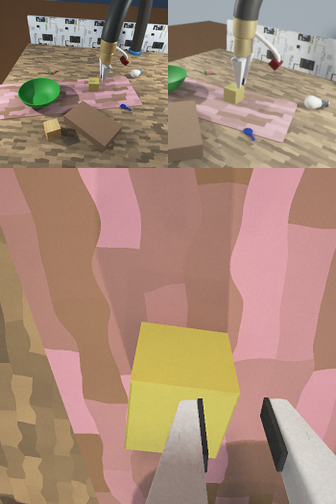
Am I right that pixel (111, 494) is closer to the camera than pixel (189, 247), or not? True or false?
false
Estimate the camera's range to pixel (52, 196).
13.7cm
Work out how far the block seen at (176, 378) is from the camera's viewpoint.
13.9cm
